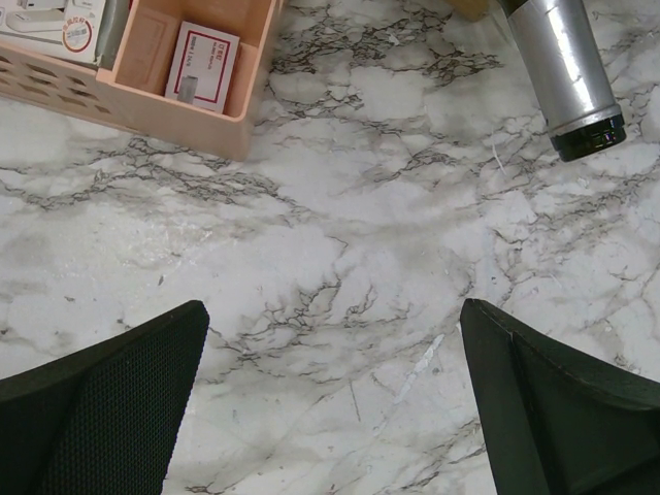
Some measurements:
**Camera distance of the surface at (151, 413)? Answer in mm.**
About 109 mm from the camera.

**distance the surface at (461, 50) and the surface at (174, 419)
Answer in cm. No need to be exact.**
About 33 cm, straight-line.

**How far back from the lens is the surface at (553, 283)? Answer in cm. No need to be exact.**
Approximately 35 cm.

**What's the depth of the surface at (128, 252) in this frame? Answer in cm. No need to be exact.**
30 cm, roughly.

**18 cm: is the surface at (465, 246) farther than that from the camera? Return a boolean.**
True

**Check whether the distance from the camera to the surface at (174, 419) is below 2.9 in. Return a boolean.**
False

